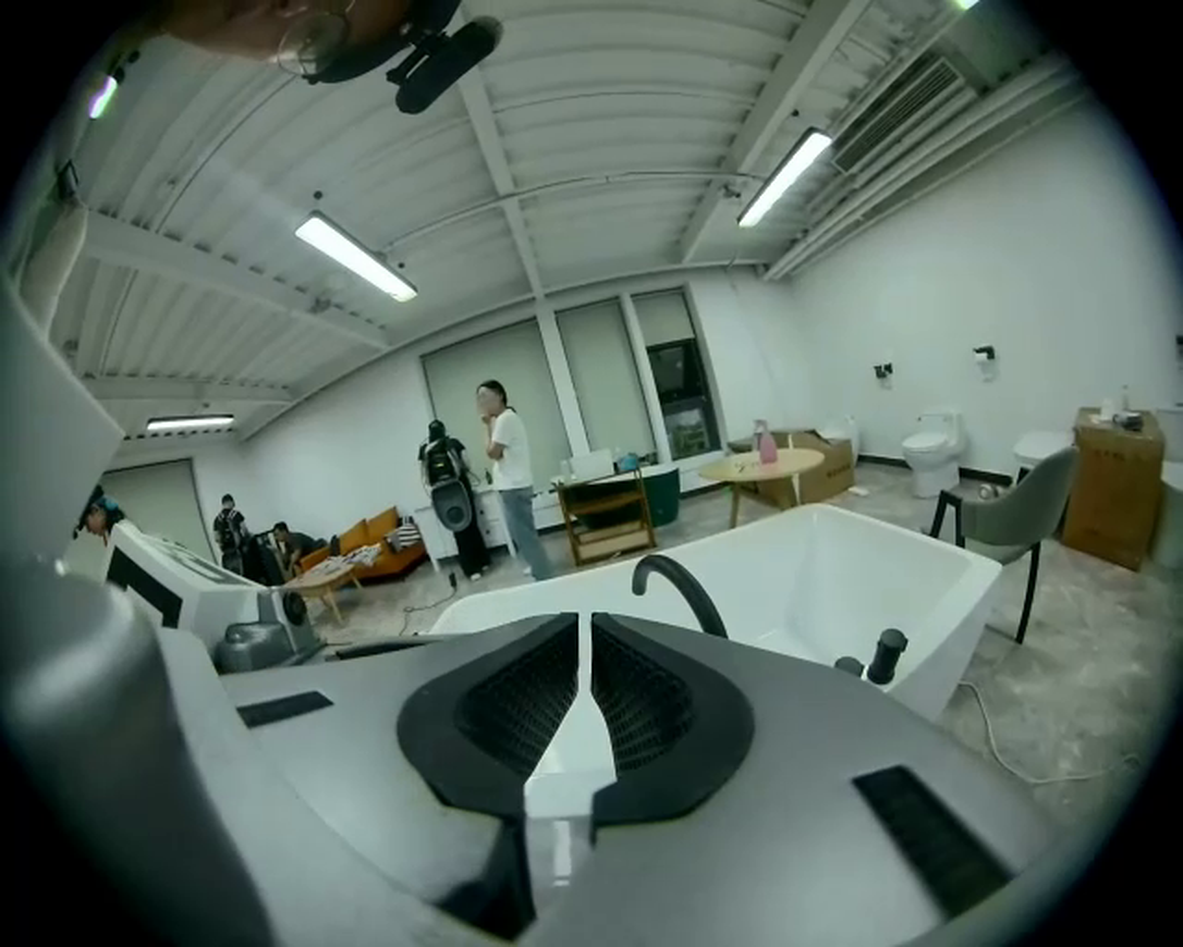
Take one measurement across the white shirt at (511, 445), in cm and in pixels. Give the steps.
Physical size ≈ 53.4 cm
Opposite edges: (510, 409), (514, 489)
Size in pixels = √((514 - 510)² + (489 - 409)²) = 80 px
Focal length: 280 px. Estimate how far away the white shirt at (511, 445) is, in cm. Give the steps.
Depth = focal length × physical size / size in pixels = 280 × 53.4 / 80 = 186.9 cm
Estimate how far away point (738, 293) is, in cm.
281.6
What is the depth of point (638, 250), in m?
2.496
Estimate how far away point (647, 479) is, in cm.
242.0
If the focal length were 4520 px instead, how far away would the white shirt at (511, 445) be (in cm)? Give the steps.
Depth = focal length × physical size / size in pixels = 4520 × 53.4 / 80 = 3017.1 cm
